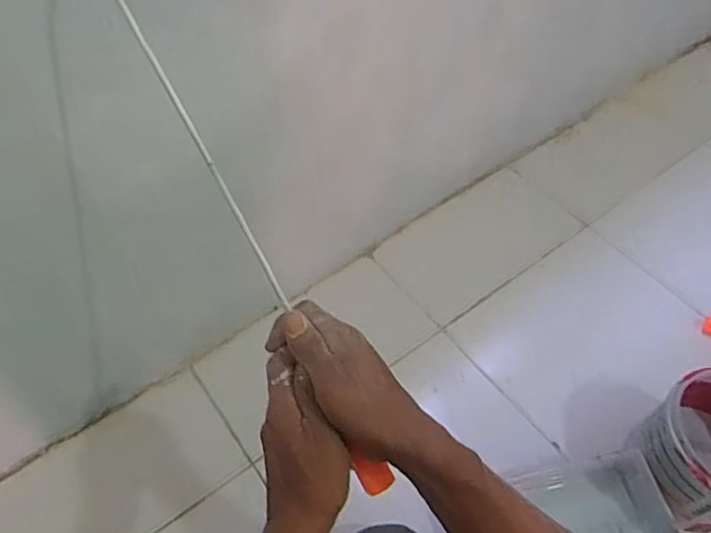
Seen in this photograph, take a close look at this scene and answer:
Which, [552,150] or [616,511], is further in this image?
[552,150]

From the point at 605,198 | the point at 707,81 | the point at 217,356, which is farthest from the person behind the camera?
the point at 707,81

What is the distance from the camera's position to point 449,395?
100.7 centimetres

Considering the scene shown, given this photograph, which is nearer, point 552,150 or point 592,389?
point 592,389

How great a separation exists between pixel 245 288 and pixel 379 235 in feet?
0.918

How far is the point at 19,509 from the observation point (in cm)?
88.8

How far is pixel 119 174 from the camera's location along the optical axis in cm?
75.5

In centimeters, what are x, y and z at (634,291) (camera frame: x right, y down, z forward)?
(51.6, 4.6, 111.1)

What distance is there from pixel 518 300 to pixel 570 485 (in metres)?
0.331

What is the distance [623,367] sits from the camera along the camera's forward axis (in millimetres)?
1032

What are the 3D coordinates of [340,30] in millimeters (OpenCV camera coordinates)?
(-19, -308, 781)

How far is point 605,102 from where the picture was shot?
1432 mm

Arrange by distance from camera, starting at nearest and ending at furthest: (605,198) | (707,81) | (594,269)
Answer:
1. (594,269)
2. (605,198)
3. (707,81)

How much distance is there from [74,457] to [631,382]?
927mm

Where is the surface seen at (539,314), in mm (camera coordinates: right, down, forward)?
(338, 88, 1099)

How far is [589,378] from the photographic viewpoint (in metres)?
1.035

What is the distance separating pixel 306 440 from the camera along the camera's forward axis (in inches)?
17.09

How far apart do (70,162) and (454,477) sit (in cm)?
50.8

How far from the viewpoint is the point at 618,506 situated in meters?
0.868

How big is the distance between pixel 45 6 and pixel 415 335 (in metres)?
0.739

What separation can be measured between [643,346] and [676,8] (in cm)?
92.0

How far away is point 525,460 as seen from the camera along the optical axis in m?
0.947

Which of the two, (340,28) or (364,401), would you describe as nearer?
(364,401)
